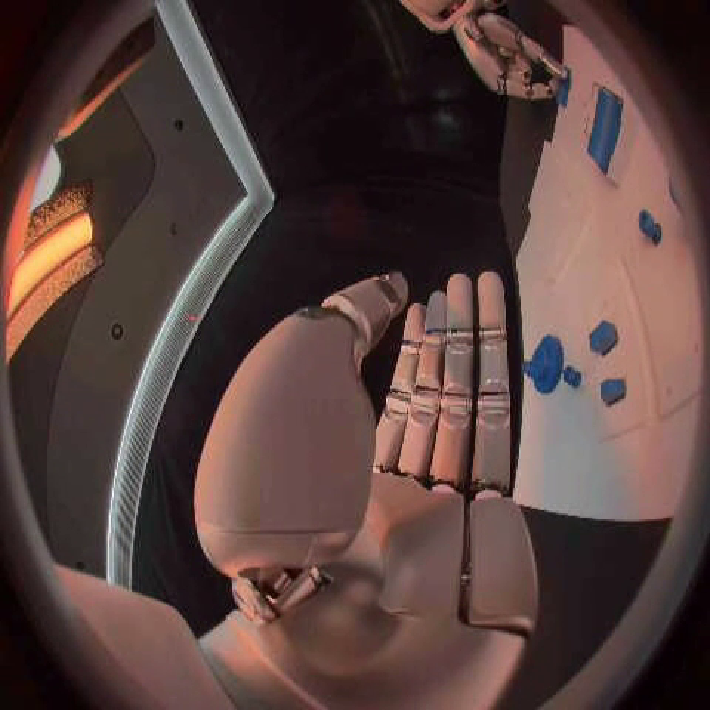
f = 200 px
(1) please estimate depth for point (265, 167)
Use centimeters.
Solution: 125.2 cm.
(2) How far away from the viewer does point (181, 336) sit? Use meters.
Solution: 1.133 m.
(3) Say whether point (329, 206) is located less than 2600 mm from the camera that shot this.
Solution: Yes.
